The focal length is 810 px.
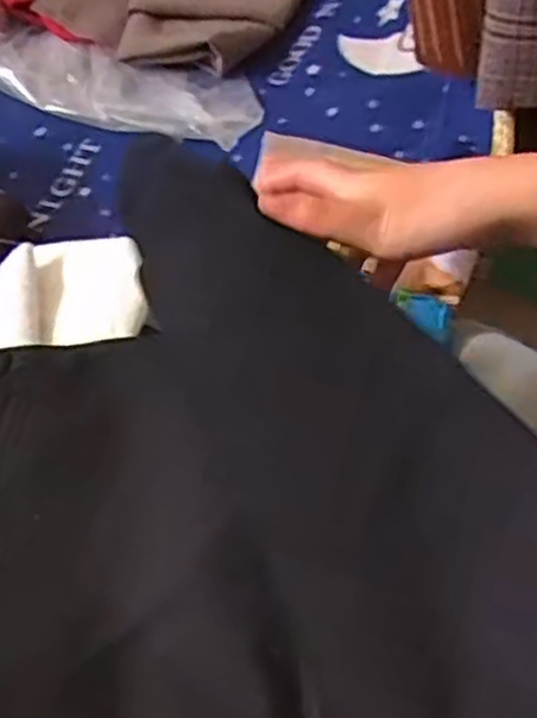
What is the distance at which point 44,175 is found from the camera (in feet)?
2.428

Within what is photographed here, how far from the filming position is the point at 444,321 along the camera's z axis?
60.0 cm

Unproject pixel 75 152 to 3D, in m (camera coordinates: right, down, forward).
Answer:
(-0.181, -0.193, 0.746)

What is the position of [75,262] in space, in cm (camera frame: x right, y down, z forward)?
(-14.4, -7.2, 59.8)

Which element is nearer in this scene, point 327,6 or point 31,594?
point 31,594

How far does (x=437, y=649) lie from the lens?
38.8 cm

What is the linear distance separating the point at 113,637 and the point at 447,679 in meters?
0.180

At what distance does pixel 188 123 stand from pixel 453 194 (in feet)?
1.384

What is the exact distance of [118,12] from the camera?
781mm

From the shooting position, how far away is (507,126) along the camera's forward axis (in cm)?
66.0

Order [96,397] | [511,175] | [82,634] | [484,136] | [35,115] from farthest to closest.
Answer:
[35,115] → [484,136] → [96,397] → [82,634] → [511,175]

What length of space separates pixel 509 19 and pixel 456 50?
64mm

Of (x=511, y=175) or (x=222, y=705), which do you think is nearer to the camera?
(x=511, y=175)

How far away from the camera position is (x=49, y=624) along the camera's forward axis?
45.3 centimetres

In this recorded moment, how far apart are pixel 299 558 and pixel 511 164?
0.702 ft

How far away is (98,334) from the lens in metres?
0.570

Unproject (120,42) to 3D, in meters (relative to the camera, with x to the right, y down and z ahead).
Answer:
(-0.147, -0.315, 0.793)

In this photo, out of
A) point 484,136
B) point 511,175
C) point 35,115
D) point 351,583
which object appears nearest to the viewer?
point 511,175

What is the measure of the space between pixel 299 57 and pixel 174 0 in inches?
5.45

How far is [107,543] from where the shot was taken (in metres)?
0.456

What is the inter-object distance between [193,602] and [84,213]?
1.303ft

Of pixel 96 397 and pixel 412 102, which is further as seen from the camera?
pixel 412 102

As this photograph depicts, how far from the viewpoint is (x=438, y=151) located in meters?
0.700
